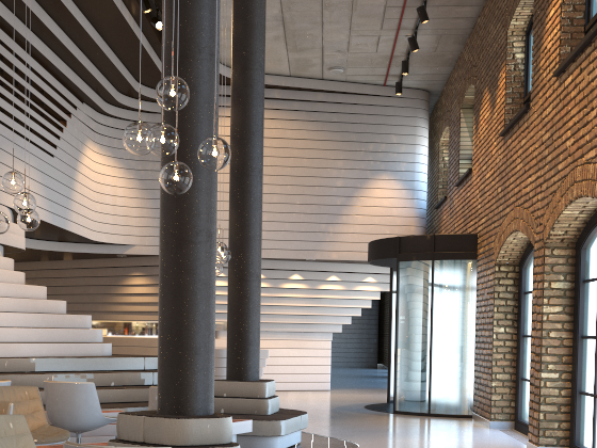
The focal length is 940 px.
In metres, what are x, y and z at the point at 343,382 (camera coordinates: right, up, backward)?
(1.17, -4.02, -23.79)

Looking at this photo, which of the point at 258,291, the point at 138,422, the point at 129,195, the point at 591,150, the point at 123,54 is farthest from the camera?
the point at 129,195

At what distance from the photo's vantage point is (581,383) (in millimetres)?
9703

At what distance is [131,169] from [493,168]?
24.9 feet

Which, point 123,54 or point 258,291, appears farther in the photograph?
point 123,54

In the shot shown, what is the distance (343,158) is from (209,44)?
13.0m

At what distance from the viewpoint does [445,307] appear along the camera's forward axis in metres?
14.4

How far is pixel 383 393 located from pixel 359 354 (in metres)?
15.6

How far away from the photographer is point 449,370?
1426cm

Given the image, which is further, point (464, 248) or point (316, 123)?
point (316, 123)

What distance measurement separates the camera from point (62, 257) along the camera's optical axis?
19137 mm

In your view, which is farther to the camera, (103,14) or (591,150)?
(103,14)

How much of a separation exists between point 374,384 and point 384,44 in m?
9.45

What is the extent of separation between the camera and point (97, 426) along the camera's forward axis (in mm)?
8722

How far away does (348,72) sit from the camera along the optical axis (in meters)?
18.4

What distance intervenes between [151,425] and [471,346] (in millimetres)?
9215

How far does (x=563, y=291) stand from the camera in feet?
32.8

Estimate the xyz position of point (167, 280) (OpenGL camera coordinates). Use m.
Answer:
(-0.84, -0.36, -6.02)

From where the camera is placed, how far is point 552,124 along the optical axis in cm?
1000

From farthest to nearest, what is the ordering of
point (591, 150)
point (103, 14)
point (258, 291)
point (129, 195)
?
point (129, 195) > point (103, 14) > point (258, 291) > point (591, 150)

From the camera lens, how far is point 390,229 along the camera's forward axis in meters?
19.1

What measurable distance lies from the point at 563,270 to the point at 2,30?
789 cm

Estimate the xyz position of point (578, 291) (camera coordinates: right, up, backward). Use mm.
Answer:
(2858, -706, -9835)
